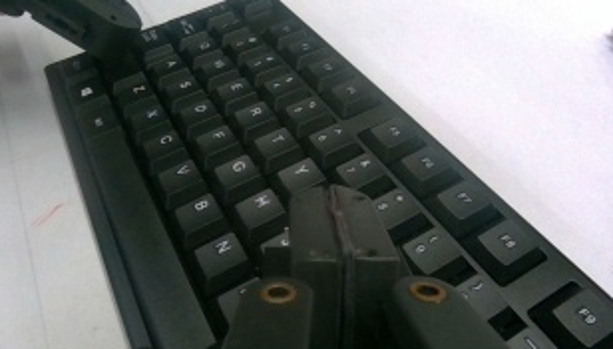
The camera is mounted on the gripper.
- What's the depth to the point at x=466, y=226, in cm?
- 14.1 cm or so.
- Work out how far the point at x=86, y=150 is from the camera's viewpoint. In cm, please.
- The camera is 17.3 cm from the point at x=86, y=150.
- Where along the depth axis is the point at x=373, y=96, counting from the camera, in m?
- 0.183 m, roughly.
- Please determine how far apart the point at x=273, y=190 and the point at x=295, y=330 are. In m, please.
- ~0.099 m
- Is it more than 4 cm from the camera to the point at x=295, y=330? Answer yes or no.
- Yes
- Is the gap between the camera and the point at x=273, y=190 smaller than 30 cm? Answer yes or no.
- Yes
